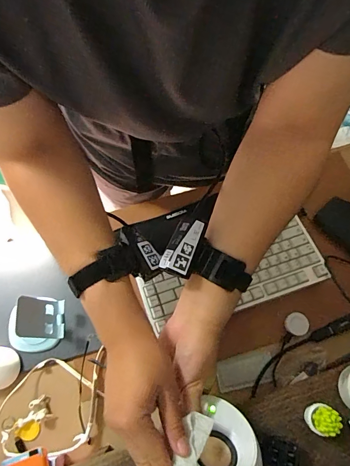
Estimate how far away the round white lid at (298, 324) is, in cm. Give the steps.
Edge pixels: (283, 324), (309, 324)
Actual size ≈ 4.3 cm
Apparent size = 309 − 283 = 26 px
Focal length ≈ 340 px
Distance from the camera = focal length × actual size ÷ apparent size = 340 × 4.3 ÷ 26 = 56.2 cm
